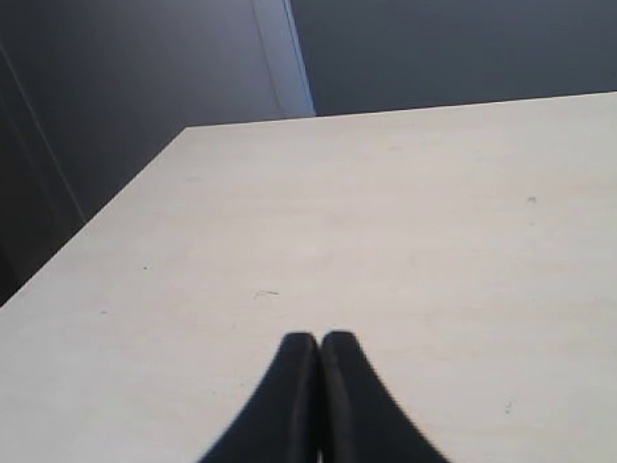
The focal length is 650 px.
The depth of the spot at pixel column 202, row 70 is 114 cm.
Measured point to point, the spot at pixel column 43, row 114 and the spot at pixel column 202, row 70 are 44 cm apart.
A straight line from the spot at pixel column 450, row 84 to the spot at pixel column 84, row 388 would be 76 cm long.
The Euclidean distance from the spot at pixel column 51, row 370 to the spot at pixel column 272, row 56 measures 74 cm.
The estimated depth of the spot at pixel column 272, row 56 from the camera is 107 cm.
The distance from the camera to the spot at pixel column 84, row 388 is 43 cm.
